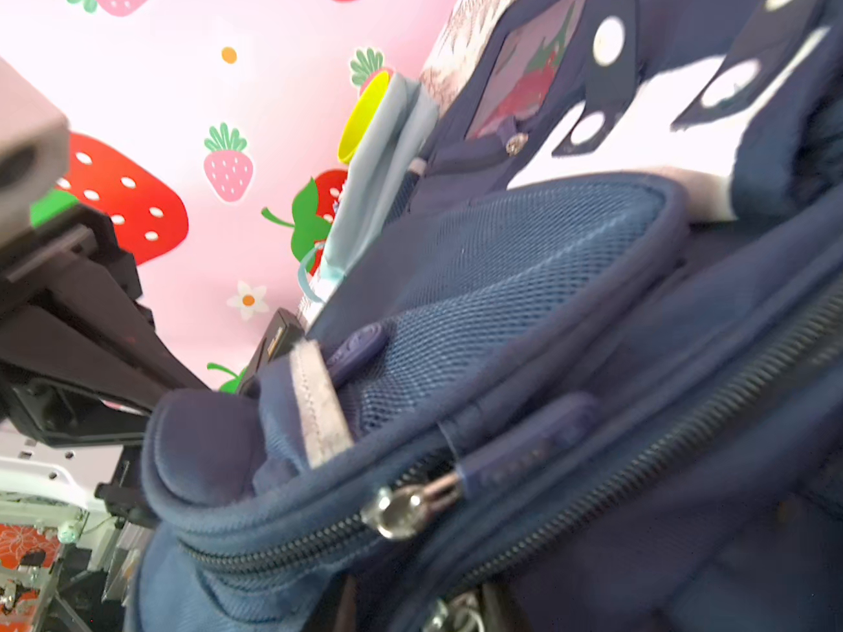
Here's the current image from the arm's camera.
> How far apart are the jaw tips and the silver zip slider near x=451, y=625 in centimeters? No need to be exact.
1
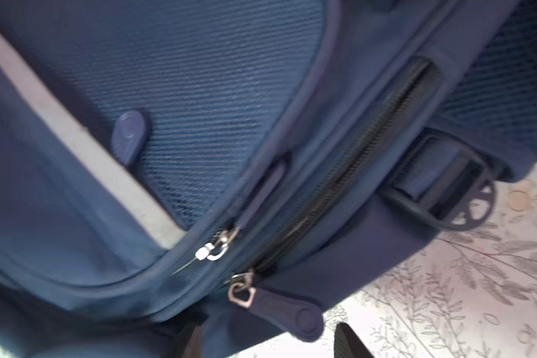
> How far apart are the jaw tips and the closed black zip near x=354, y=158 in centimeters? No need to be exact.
7
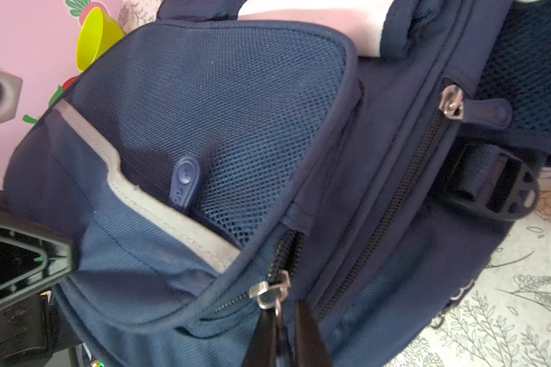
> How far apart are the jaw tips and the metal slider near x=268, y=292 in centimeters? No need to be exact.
2
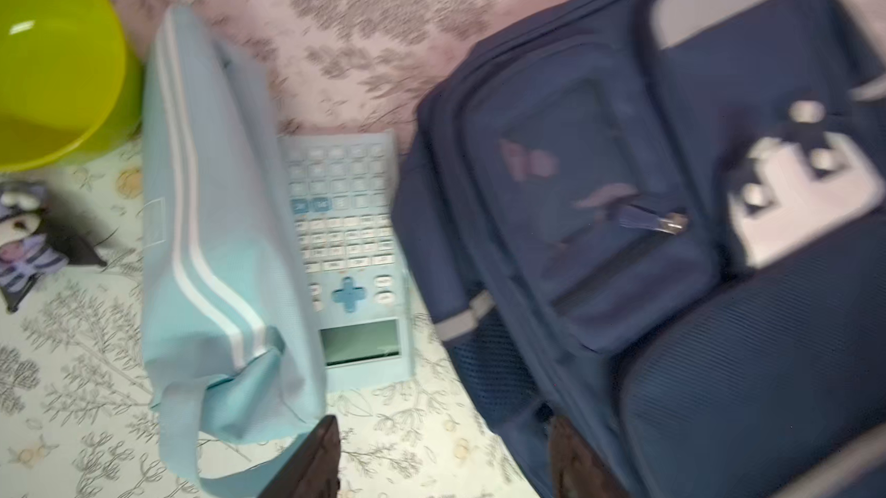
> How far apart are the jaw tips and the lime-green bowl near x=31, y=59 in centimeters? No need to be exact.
33
